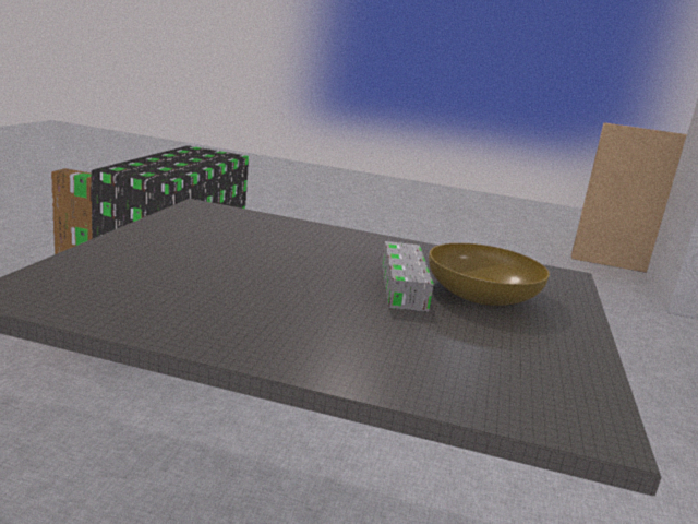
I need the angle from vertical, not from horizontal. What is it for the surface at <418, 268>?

About 90°.

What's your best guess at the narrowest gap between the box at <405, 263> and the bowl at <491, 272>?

About 0.008 m.

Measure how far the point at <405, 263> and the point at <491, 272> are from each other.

About 0.221 m.

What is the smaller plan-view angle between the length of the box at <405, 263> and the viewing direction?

About 3°.

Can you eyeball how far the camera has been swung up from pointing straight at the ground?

About 71°.

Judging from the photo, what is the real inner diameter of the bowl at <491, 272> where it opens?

About 0.215 m.

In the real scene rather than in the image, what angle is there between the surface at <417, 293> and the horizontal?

About 90°.

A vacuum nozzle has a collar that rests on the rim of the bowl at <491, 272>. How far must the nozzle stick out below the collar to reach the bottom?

About 0.056 m.

